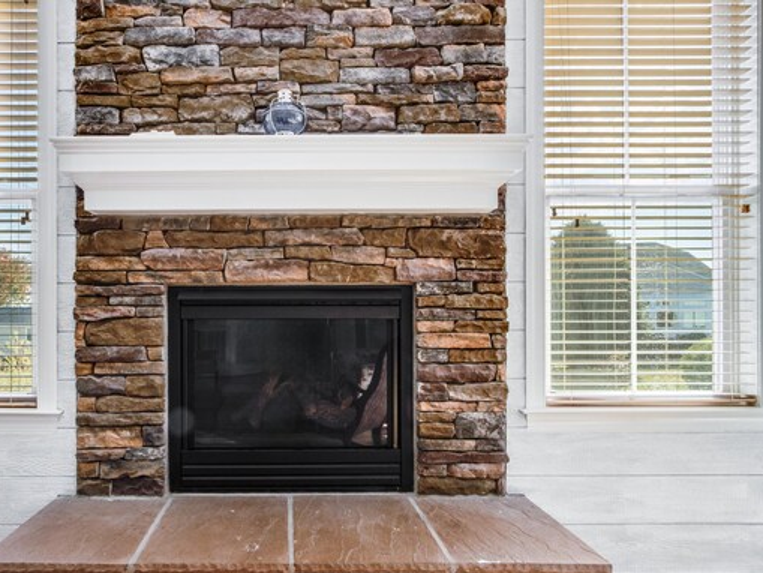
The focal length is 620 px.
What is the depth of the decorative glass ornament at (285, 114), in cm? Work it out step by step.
Edge pixels: (284, 88), (284, 135)
True size ≈ 15.7 cm
Size in the image = 135 - 88 = 47 px
Distance from the camera = focal length * true size / size in the image = 620 * 15.7 / 47 = 207.1 cm
